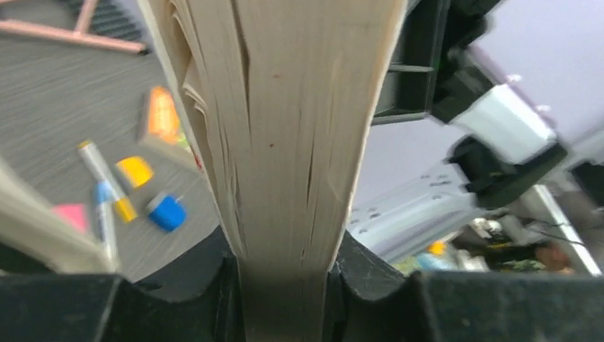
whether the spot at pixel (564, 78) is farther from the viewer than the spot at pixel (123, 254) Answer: Yes.
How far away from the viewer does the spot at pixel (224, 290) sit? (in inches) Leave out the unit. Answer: 3.3
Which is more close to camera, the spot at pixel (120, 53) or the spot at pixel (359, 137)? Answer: spot at pixel (359, 137)
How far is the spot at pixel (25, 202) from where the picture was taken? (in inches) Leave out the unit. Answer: 10.9
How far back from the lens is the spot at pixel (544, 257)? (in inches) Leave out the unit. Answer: 41.7
